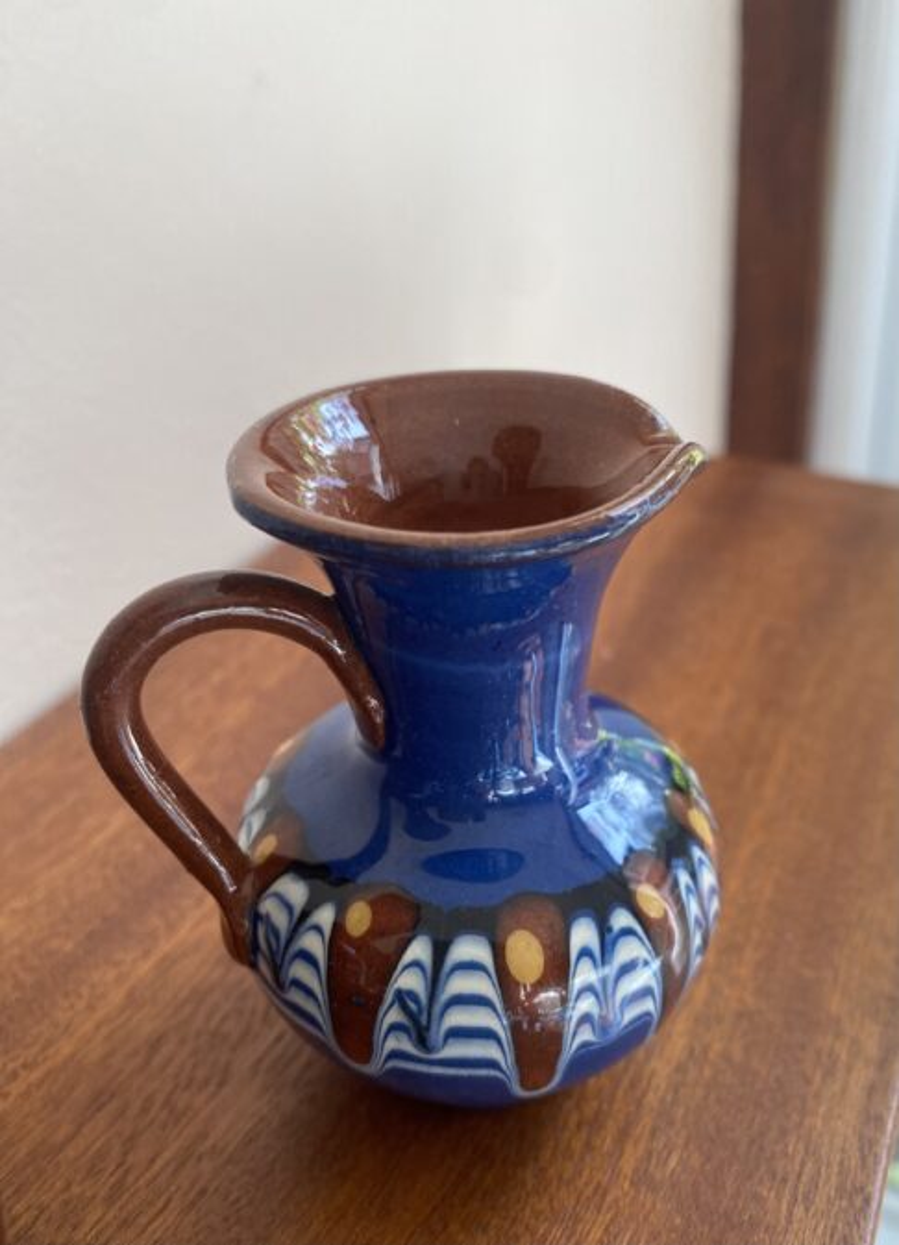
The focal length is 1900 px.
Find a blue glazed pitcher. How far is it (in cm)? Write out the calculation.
Location: (444, 739)
Edges: (411, 378), (483, 1105)
Size in pixels = √((483 - 411)² + (1105 - 378)²) = 731 px
Actual size ≈ 10.4 cm
Depth = focal length × actual size / size in pixels = 1900 × 10.4 / 731 = 27.0 cm
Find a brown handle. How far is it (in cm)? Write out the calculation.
Location: (145, 753)
Edges: (233, 953), (237, 572)
Size in pixels = √((237 - 233)² + (953 - 572)²) = 381 px
Actual size ≈ 5.3 cm
Depth = focal length × actual size / size in pixels = 1900 × 5.3 / 381 = 26.4 cm
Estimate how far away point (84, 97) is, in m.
0.351
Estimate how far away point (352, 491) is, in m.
0.279
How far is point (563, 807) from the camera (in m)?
0.276
